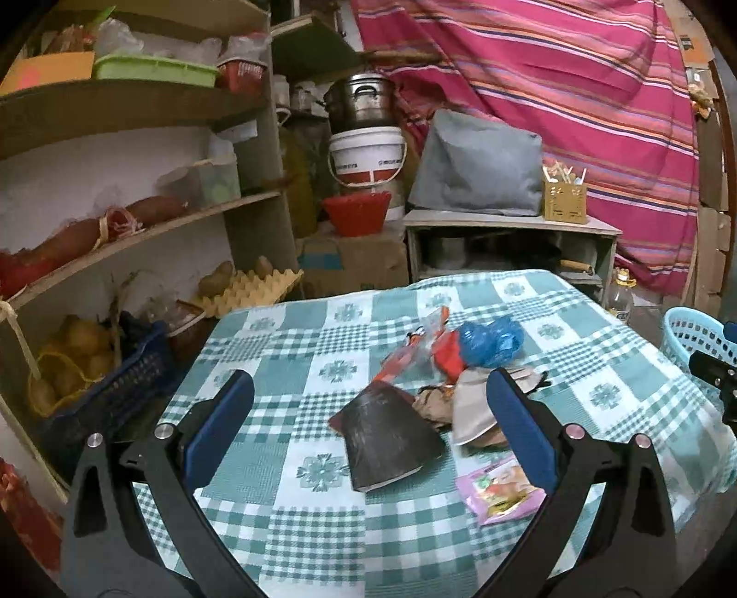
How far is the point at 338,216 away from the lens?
34.45 inches

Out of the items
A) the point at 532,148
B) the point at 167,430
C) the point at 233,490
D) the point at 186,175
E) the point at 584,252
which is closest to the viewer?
the point at 167,430

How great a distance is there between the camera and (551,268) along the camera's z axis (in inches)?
32.06

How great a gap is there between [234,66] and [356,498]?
2.895ft

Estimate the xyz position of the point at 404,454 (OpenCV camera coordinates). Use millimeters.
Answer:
(27, 121, 187)

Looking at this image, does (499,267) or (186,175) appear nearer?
(186,175)

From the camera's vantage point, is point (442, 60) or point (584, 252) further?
point (442, 60)

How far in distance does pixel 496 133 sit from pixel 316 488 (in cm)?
101.6

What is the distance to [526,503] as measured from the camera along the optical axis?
137 millimetres

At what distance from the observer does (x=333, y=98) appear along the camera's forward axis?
891mm

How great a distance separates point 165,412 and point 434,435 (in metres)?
0.339

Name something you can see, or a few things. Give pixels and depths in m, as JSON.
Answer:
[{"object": "pink packet", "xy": [502, 491], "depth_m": 0.155}, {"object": "dark curled wrapper", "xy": [387, 437], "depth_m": 0.197}, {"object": "checked worktop", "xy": [285, 349], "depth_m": 0.414}, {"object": "red wrapper", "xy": [449, 359], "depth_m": 0.298}, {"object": "blue plastic bag", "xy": [493, 340], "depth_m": 0.247}, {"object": "beige paper", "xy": [470, 414], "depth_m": 0.209}]

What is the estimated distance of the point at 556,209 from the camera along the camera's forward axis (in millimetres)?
745

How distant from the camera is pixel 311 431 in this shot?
0.878 ft

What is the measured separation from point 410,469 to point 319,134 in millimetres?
1233

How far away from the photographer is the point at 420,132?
1.099 m

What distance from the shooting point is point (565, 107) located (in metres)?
0.798

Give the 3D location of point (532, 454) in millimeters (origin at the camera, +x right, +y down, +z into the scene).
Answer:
(49, 48, 64)
